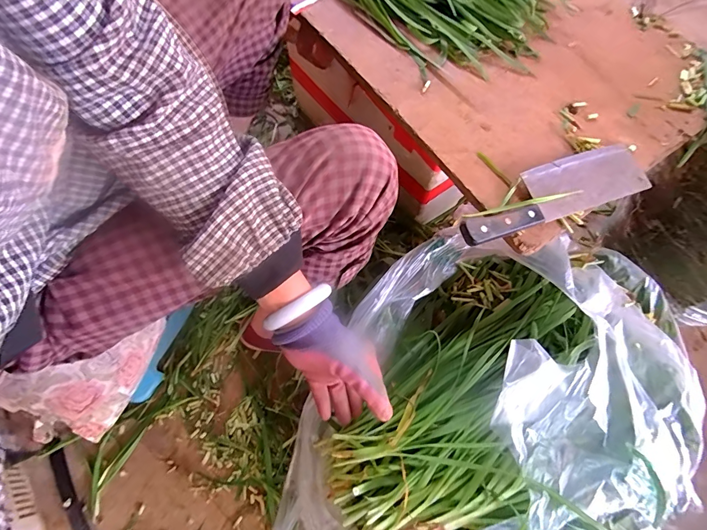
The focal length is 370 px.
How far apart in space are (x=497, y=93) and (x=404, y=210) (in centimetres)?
30.5

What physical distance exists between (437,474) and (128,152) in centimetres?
41.0

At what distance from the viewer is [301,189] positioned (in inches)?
13.76

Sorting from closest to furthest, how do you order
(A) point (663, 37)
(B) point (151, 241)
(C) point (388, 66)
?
(B) point (151, 241) < (C) point (388, 66) < (A) point (663, 37)

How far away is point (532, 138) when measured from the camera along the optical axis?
0.478 meters

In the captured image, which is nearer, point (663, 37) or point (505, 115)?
point (505, 115)

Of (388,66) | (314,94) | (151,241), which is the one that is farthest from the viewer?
(314,94)

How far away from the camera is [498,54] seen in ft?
1.735

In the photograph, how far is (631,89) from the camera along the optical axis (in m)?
0.526

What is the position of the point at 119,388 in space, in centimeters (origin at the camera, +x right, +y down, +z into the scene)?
(-29.1, 15.3, 45.4)

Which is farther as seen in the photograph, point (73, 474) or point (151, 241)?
point (73, 474)

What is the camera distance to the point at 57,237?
321 millimetres

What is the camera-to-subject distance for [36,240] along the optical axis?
0.928ft

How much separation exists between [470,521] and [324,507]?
164 millimetres

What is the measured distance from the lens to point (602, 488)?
349 mm

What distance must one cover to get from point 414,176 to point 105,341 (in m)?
0.531

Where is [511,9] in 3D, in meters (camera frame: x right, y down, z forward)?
(0.233, -0.377, 0.538)

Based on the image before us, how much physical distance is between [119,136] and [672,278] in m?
0.814

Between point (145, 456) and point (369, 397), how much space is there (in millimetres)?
531

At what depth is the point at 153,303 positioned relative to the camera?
14.18 inches

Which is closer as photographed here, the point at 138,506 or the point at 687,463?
the point at 687,463

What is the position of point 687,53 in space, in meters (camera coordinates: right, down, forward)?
(0.516, -0.326, 0.564)

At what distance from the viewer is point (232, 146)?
0.309 meters
